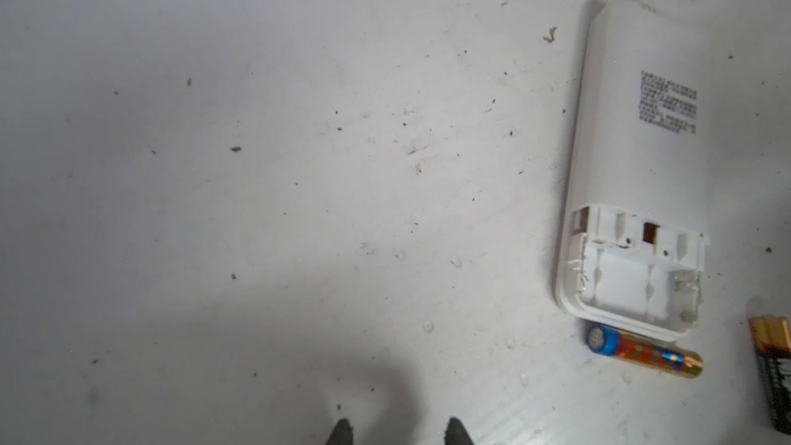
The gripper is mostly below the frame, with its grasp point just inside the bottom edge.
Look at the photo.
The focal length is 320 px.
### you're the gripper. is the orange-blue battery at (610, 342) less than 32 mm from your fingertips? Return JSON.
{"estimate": false}

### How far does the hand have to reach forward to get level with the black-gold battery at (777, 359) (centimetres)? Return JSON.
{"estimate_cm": 3.2}

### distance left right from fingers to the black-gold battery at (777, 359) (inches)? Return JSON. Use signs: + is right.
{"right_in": 6.0}

